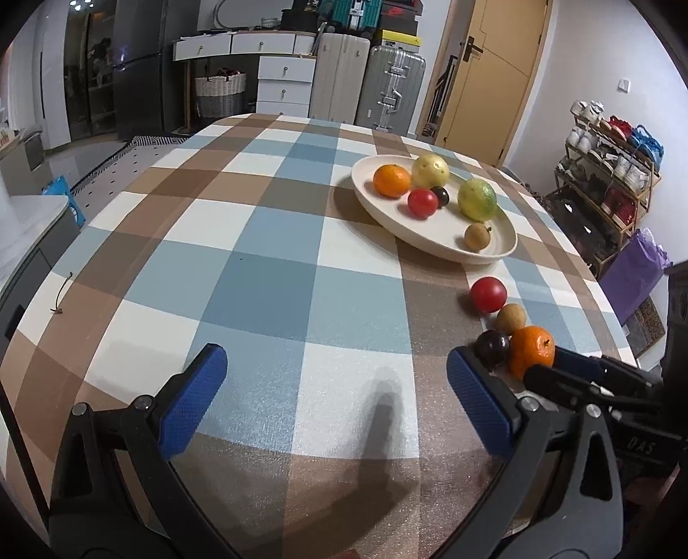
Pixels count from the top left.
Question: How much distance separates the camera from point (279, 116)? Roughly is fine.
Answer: Approximately 0.48 meters.

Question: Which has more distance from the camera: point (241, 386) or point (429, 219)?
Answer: Point (429, 219).

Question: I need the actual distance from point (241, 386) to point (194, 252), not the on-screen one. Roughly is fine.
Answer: Approximately 0.11 meters.

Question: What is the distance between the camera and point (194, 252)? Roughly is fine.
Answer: Approximately 0.18 meters.

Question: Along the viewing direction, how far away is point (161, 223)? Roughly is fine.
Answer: Approximately 0.20 meters.

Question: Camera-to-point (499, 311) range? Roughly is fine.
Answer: Approximately 0.19 meters.

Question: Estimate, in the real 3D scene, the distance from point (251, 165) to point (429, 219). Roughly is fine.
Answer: Approximately 0.22 meters.

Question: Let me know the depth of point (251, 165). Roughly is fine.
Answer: Approximately 0.30 meters.

